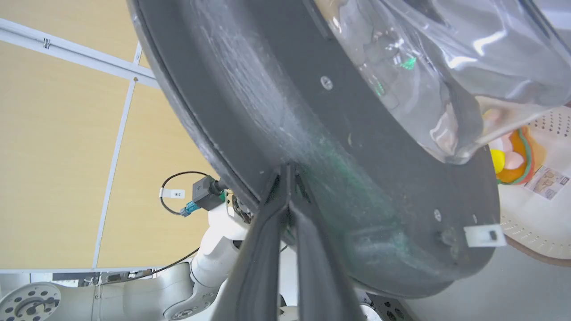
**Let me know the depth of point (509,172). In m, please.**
0.414 metres

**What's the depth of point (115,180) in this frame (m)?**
0.797 metres

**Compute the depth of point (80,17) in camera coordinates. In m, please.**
0.745 metres

